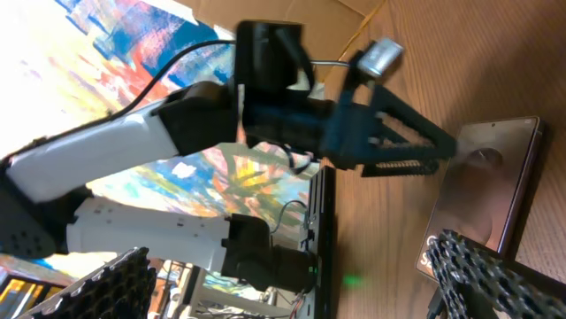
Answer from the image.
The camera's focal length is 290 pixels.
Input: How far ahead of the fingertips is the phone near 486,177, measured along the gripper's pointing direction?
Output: about 16.1 centimeters
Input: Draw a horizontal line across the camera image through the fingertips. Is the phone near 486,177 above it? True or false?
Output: true
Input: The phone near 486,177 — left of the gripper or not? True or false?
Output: false
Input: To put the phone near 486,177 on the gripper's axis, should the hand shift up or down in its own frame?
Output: down
